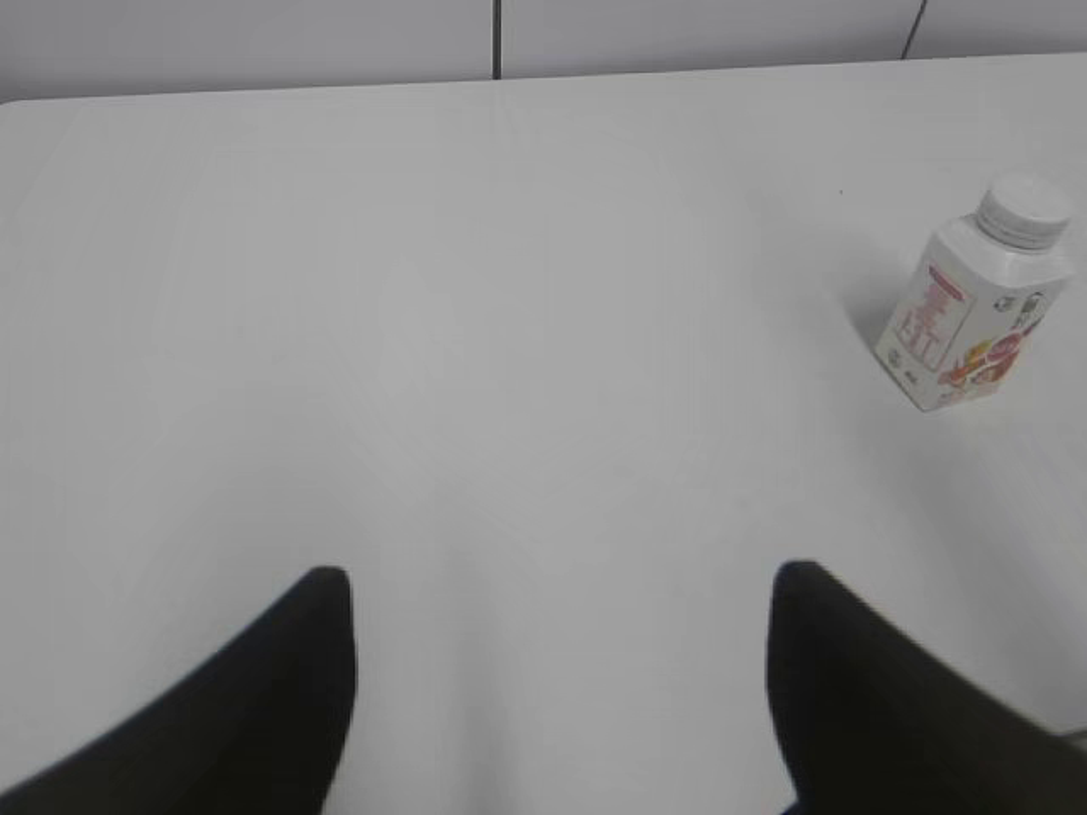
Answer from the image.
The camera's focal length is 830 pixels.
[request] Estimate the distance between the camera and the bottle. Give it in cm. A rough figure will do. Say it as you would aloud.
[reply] Forty-three centimetres.
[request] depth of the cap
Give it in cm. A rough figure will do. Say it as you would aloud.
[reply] Forty-one centimetres.
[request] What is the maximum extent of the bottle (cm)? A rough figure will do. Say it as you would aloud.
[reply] Thirteen centimetres.
